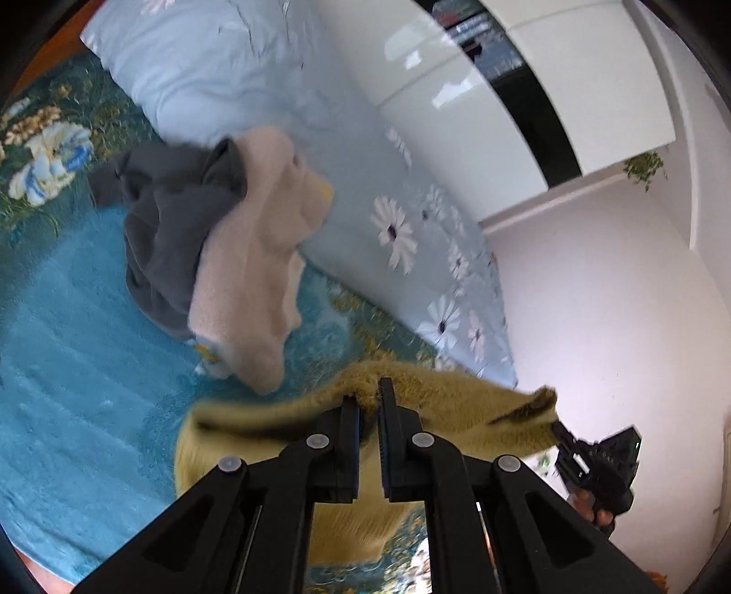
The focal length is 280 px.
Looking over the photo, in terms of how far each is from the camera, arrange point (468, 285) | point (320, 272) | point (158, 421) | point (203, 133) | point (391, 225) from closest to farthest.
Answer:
1. point (158, 421)
2. point (203, 133)
3. point (320, 272)
4. point (391, 225)
5. point (468, 285)

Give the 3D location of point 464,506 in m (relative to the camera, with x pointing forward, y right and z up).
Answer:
(0.051, 0.023, -0.046)

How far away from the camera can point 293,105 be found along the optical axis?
0.57 metres

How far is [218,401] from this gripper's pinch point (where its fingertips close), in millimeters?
324

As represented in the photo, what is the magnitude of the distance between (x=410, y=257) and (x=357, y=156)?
35.3 cm

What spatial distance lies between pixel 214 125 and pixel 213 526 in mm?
576

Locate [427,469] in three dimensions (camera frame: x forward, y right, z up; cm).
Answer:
(6.9, 1.8, -4.6)

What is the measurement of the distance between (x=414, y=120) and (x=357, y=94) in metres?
0.48

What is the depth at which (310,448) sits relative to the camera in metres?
0.07

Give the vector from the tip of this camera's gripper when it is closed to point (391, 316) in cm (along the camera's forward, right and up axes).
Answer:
(57.4, 6.7, 1.7)

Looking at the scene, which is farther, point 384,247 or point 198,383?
point 384,247

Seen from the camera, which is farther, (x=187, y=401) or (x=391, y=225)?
(x=391, y=225)

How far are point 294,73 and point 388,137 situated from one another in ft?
1.74

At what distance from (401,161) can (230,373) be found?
994 millimetres

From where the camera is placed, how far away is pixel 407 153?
1097mm

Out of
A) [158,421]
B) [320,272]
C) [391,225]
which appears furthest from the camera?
[391,225]

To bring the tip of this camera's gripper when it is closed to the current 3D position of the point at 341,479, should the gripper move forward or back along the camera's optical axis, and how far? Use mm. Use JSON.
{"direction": "back", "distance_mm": 63}

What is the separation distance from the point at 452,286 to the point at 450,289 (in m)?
0.03

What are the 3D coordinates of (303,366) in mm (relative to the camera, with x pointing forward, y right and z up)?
(481, -109, -100)

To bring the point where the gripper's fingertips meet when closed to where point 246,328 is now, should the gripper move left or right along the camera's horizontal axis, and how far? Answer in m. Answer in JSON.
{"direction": "left", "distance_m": 0.152}

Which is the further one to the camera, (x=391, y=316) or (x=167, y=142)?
(x=391, y=316)

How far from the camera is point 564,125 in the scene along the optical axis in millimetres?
1075

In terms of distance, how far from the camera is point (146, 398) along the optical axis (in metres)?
0.28

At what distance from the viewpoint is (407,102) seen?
1195 mm

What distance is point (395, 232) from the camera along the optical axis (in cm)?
77.8

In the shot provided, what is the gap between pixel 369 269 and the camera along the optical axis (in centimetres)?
64.7

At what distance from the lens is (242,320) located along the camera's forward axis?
327 mm
